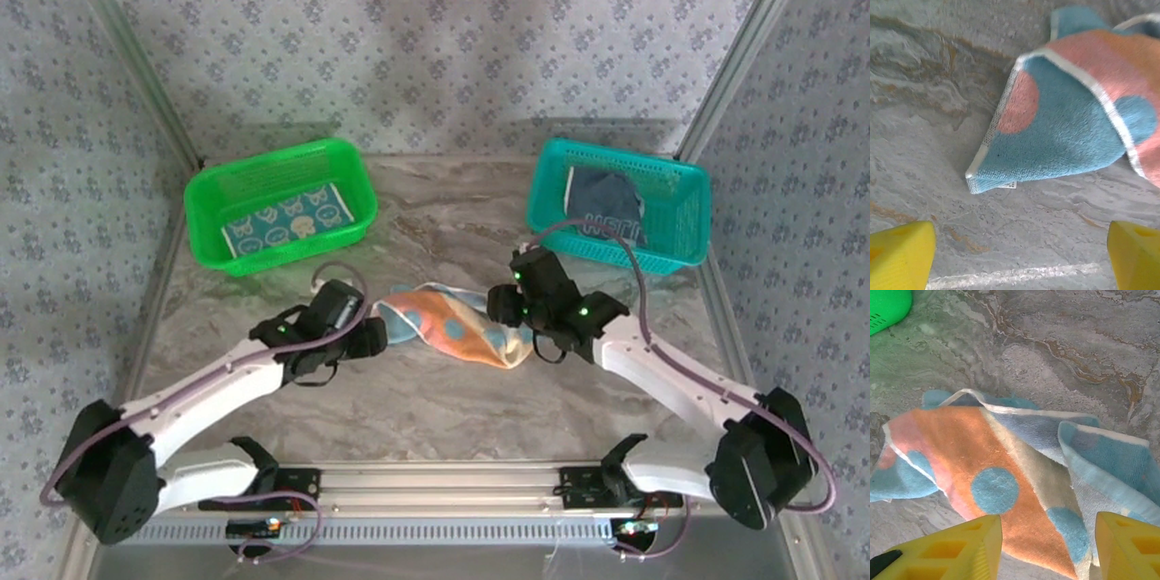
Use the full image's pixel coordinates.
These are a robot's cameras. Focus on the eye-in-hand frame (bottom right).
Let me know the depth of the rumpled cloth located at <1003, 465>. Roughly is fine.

22cm

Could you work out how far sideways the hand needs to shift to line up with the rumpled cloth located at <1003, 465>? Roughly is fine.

Left by 4cm

